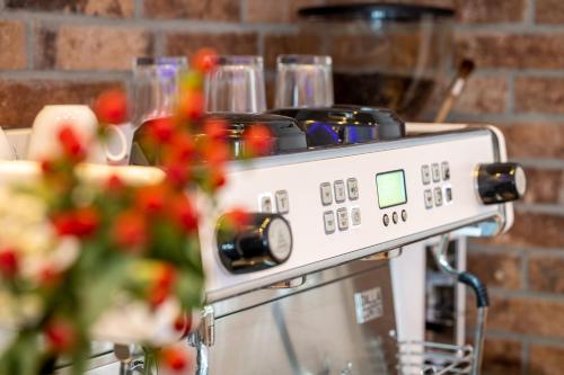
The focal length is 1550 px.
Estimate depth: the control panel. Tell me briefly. Depth: 6.0 feet.
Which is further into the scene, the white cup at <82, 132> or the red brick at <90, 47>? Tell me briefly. the red brick
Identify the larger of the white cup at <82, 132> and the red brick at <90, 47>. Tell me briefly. The red brick, at its longest.
